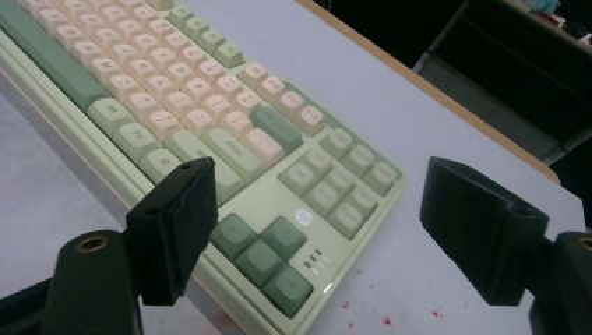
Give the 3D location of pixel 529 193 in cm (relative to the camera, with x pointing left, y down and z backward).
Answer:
(-26.8, 3.0, -34.5)

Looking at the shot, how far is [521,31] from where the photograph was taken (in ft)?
4.134

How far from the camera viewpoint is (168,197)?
7.3 cm

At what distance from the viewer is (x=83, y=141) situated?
0.163m

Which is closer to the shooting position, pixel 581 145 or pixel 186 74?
pixel 186 74

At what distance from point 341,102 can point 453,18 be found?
1.397m

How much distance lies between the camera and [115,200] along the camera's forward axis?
0.168 meters

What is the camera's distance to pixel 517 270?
0.070 meters

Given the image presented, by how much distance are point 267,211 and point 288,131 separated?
0.196 ft

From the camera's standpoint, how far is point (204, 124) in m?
0.186

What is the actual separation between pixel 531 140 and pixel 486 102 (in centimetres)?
26.6

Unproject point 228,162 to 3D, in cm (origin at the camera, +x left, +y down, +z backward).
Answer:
(3.9, -0.3, -17.9)

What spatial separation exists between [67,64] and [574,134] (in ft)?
5.790

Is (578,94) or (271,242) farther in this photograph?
(578,94)

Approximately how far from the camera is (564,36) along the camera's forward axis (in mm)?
1032

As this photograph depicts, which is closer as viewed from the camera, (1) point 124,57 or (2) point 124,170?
(2) point 124,170

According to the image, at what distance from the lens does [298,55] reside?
353mm

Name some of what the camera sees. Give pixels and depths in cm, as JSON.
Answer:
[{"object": "arrow keys", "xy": [261, 254], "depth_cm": 14.7}]
